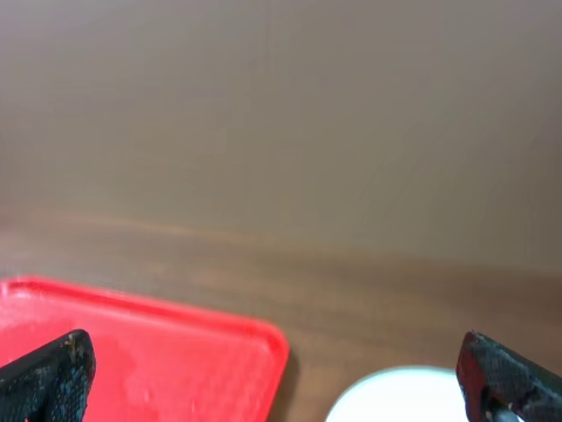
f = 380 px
- How far forward until the jaws are level with the plate at (278,371)?
(a) 4 cm
(b) 43 cm
(c) 9 cm
(d) 20 cm
- (d) 20 cm
- What would it take, sideways and vertically, for the arm to point at the plate at (278,371)?
(a) 0 cm right; 23 cm up
(b) 0 cm right; 23 cm down
- (b) 0 cm right; 23 cm down
